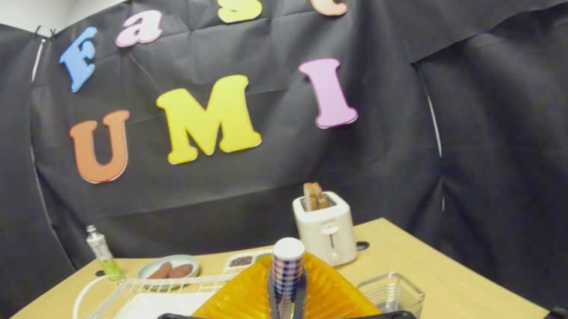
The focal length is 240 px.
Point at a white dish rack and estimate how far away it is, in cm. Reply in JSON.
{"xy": [142, 299], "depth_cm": 40.2}
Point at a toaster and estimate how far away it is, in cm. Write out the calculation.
Position in the image: (326, 226)
Endpoints: (299, 235), (352, 223)
Size in pixels = sqrt((352 - 299)^2 + (235 - 223)^2) = 54 px
True size: about 12.4 cm
Depth = focal length * true size / size in pixels = 240 * 12.4 / 54 = 55.1 cm
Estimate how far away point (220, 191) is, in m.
0.82
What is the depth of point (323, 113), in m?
0.86
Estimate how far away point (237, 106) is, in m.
0.83
